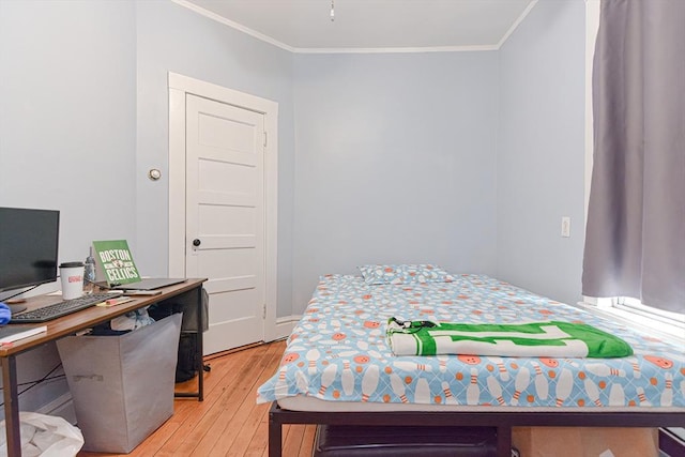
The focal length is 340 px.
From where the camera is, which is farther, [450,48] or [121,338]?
[450,48]

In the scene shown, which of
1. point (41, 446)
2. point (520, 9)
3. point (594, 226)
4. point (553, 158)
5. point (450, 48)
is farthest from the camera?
point (450, 48)

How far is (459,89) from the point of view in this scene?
10.5ft

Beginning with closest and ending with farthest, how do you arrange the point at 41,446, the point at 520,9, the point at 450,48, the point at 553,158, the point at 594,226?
the point at 41,446 → the point at 594,226 → the point at 553,158 → the point at 520,9 → the point at 450,48

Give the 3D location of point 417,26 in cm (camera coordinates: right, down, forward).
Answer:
(63, -168, 286)

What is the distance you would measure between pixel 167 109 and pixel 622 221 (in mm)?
2837

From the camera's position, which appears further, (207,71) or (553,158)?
(207,71)

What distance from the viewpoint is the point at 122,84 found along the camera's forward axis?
2.24 m

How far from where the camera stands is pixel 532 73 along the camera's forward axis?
2533mm

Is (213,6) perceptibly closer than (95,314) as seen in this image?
No

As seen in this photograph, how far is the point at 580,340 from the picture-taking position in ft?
4.00

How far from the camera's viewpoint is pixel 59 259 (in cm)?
182

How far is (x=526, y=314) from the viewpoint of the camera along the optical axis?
176 cm

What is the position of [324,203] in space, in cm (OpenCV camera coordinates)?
(-17, -23, 324)

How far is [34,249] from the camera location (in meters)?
1.45

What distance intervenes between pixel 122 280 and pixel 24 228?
0.58 meters

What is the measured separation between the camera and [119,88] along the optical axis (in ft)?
7.27

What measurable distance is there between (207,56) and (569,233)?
112 inches

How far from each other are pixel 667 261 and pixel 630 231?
24 cm

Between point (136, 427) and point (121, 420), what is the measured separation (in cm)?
9

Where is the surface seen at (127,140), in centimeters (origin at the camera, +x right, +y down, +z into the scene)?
(-143, -59, 229)

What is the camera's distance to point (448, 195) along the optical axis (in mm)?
3211

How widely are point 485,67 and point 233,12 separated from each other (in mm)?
2232
